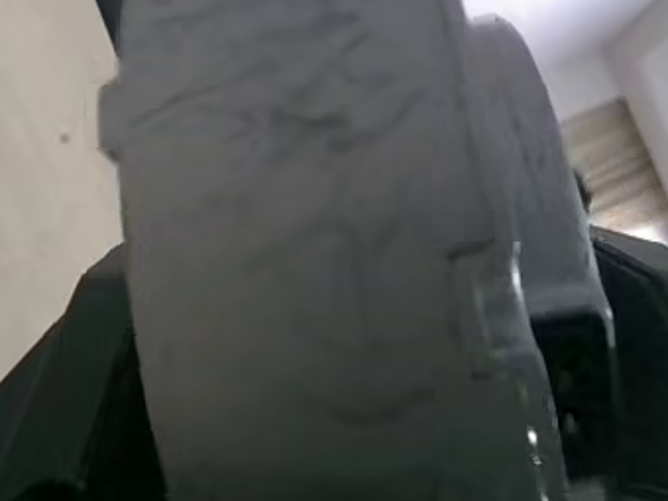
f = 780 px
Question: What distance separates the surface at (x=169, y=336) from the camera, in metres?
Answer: The camera is 0.064 metres from the surface at (x=169, y=336).

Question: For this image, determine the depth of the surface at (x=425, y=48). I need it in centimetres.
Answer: Roughly 6.5 centimetres from the viewpoint.

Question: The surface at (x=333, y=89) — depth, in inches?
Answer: The camera is 2.6 inches from the surface at (x=333, y=89).

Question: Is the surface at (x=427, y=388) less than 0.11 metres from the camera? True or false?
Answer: True

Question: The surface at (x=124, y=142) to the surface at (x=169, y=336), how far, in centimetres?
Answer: ~1.8 centimetres

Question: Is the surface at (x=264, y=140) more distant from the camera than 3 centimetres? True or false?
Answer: True

